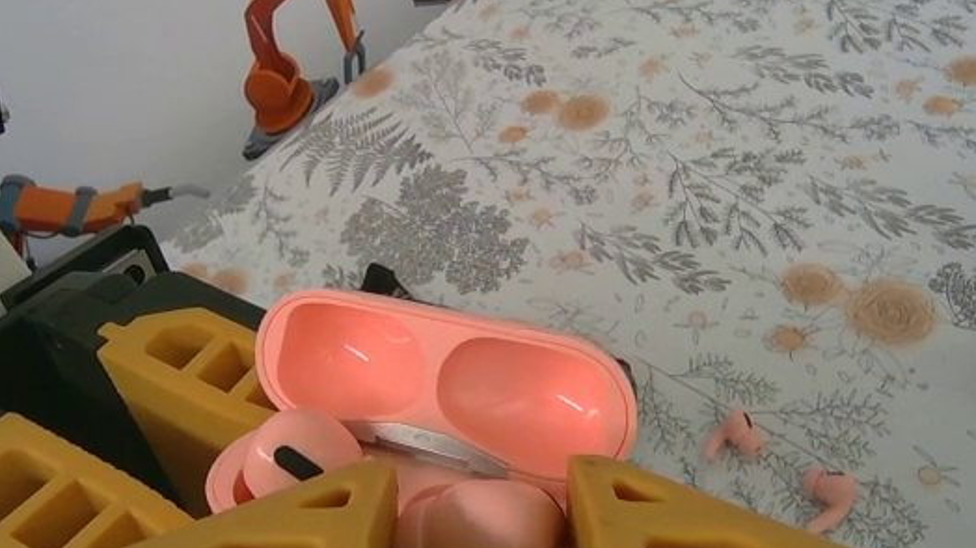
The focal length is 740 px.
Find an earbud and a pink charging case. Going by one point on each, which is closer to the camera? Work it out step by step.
Earbud: pixel (829, 487), depth ≈ 32.8 cm
Pink charging case: pixel (518, 397), depth ≈ 10.8 cm
Compare the depths: 10.8 < 32.8
Closer to the camera: pink charging case
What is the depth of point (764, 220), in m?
0.448
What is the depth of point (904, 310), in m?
0.383
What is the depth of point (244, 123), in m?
0.722
